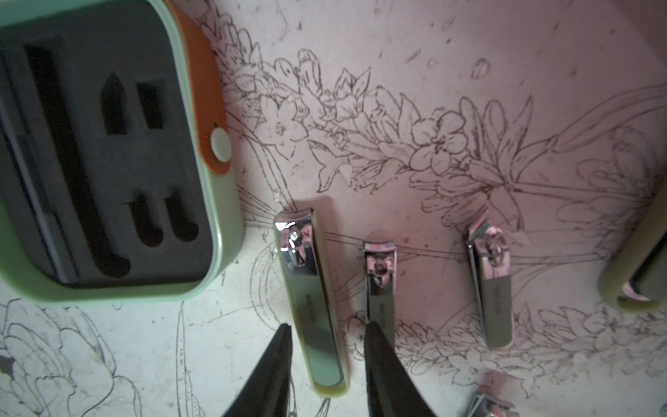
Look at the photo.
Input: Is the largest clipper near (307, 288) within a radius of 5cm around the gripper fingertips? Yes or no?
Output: Yes.
